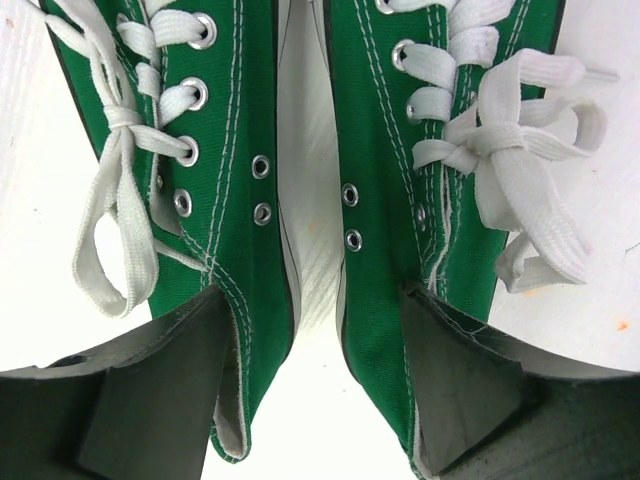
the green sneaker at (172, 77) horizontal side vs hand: Left
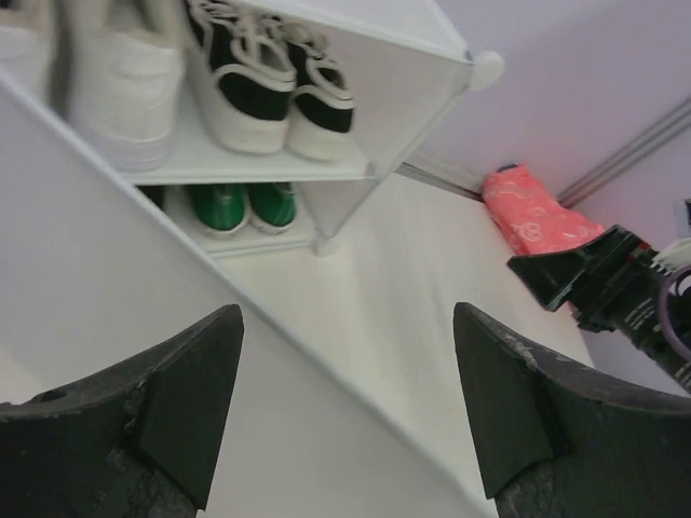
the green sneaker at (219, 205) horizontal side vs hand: Left
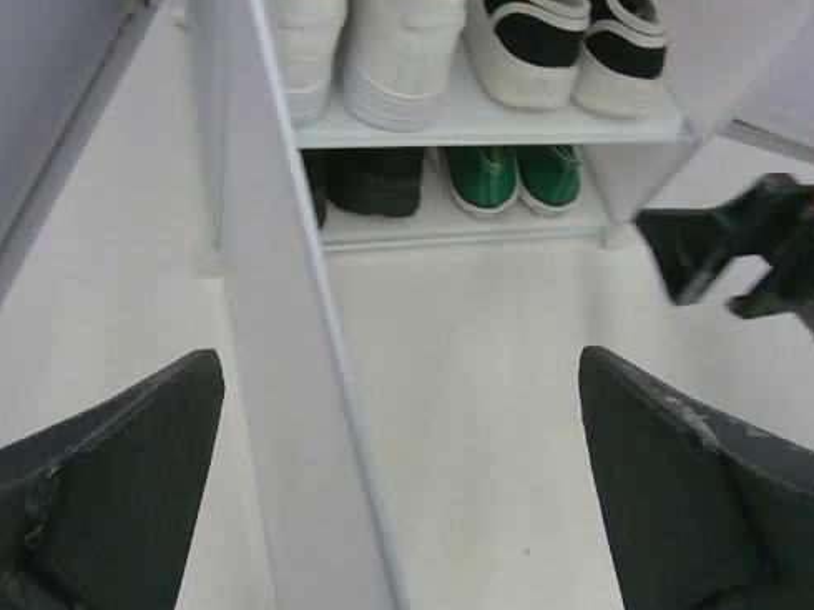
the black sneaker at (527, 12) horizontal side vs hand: Right
